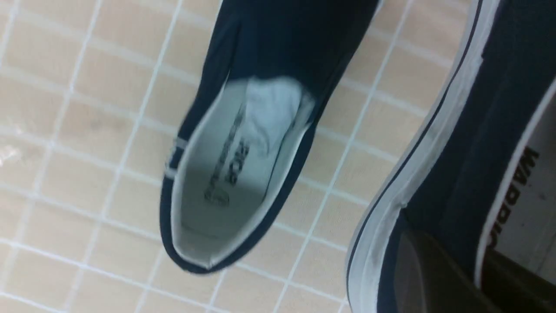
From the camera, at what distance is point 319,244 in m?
0.296

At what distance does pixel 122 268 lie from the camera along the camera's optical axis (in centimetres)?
28.7

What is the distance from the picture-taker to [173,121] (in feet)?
0.893

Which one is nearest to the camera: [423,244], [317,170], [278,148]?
[423,244]

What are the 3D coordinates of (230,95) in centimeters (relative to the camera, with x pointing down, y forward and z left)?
(-4.2, 24.9, 3.2)

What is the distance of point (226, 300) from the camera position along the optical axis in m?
0.297

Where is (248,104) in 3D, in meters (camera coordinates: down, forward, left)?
(-0.036, 0.244, 0.020)

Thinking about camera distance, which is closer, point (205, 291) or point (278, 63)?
point (278, 63)

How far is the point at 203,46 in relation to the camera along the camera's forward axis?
0.266m

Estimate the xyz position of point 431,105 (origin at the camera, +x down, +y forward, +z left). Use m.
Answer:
(-0.040, 0.284, -0.109)

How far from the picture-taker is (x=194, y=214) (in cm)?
25.1

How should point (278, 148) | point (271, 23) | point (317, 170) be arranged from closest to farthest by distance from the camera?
point (271, 23) < point (278, 148) < point (317, 170)

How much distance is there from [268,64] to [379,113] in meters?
0.105

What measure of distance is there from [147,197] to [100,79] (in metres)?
0.086

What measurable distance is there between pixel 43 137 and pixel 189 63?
0.111 m

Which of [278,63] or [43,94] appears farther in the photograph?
[43,94]

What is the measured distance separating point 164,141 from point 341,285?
0.171 m

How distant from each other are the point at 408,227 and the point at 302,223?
18.4 cm

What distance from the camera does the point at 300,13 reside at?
20.6cm

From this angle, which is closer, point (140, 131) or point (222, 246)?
point (222, 246)

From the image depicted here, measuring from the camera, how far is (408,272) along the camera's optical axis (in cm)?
10.4

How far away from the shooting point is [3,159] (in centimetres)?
26.8
